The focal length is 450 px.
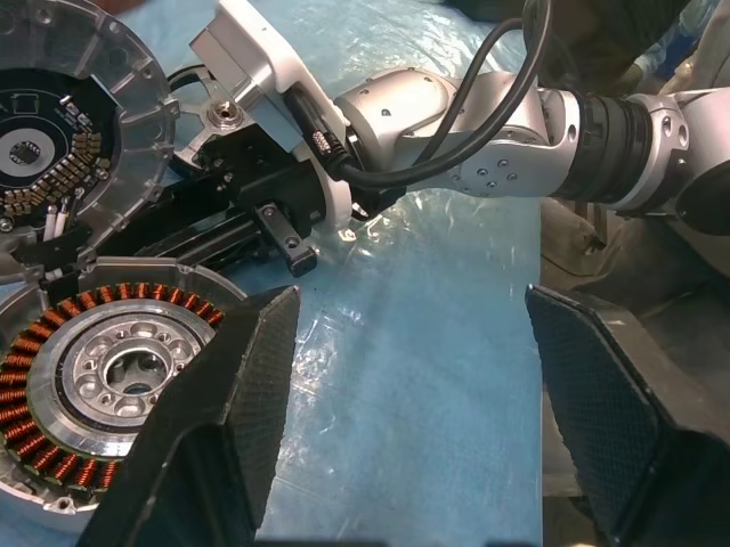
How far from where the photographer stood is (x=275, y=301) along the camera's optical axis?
88 millimetres

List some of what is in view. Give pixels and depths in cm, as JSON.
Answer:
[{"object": "housing", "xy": [103, 399], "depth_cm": 14.2}]

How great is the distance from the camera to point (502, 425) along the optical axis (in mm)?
216

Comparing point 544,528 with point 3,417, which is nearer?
point 3,417

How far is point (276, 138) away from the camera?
0.177 meters

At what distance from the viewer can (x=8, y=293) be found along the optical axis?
0.178 metres

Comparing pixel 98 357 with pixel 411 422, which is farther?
pixel 411 422

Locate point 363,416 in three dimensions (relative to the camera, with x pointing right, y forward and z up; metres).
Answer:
(-0.001, 0.195, -0.062)

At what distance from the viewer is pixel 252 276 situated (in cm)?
22.6

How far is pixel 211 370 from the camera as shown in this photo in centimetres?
6.7

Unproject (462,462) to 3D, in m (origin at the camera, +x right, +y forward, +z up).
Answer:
(0.043, 0.197, -0.083)

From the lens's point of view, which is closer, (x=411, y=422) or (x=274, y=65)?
(x=274, y=65)

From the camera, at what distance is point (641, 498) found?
65 mm

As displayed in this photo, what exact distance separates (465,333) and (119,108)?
0.627 feet

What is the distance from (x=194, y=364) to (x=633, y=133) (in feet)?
0.841

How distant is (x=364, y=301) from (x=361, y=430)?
7.1 cm

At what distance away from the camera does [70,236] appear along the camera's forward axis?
0.151 m

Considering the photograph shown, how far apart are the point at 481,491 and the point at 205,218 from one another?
176mm
